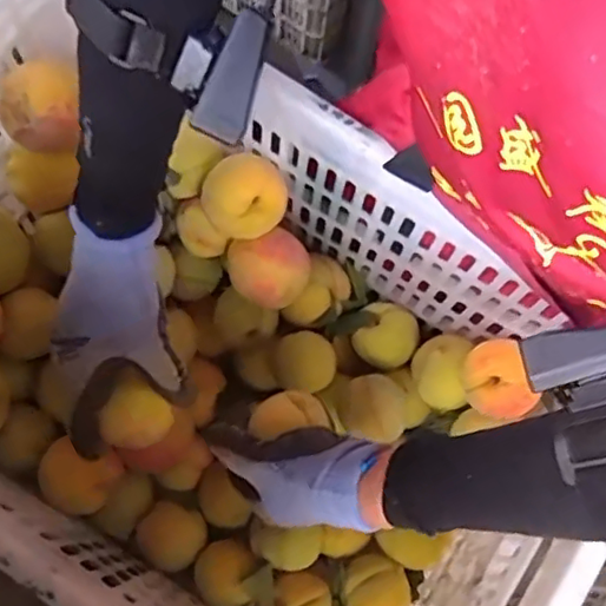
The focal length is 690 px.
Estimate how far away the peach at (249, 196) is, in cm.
52.7
